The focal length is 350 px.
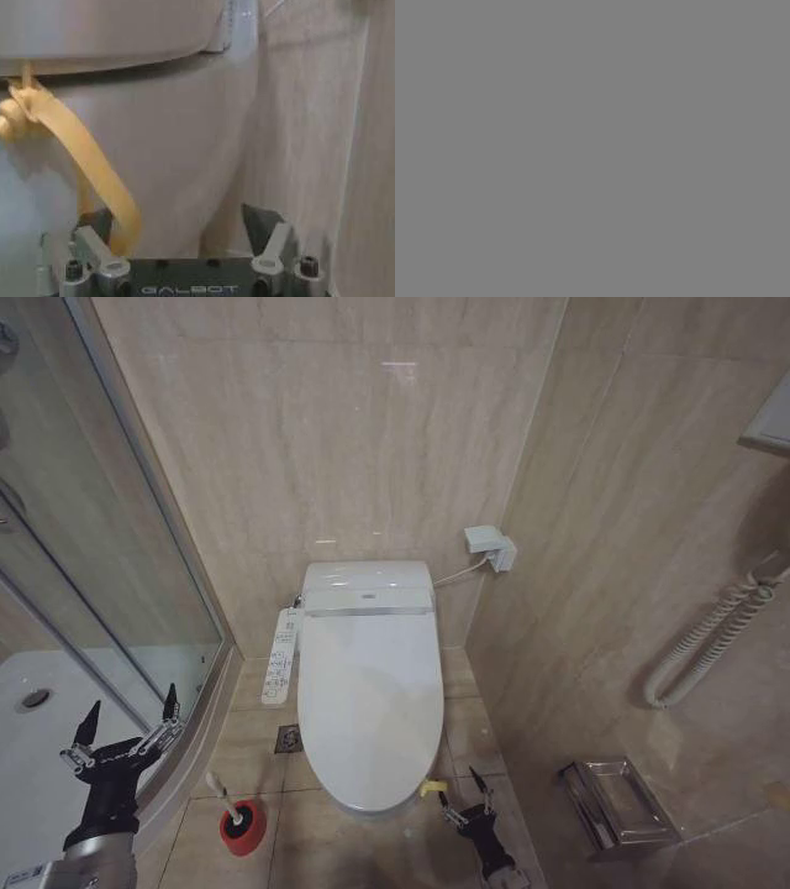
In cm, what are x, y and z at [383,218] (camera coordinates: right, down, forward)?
(30.1, 8.4, 60.9)

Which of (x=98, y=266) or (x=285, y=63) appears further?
(x=285, y=63)

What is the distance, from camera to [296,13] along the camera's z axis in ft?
2.405

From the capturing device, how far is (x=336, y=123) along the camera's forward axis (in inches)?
29.81

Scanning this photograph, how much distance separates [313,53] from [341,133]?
0.137m

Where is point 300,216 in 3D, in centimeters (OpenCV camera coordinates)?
(22.2, 10.9, 80.1)

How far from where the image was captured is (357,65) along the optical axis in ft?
2.412

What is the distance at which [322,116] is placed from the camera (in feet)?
2.490

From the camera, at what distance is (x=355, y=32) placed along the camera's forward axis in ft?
2.374

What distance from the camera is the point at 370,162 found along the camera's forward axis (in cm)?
67.5

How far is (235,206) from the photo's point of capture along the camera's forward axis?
820mm

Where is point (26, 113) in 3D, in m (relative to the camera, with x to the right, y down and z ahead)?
(-0.089, -0.014, 0.176)

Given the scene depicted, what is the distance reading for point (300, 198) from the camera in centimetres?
79.3

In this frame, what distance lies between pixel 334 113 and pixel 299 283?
67.7 centimetres

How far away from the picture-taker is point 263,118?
782 mm

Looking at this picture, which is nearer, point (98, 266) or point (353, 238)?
point (98, 266)

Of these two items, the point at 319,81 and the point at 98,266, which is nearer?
the point at 98,266

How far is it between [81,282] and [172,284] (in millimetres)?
32

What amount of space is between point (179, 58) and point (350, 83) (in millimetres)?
584

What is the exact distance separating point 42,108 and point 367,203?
635 mm

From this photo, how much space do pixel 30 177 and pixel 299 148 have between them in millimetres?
655
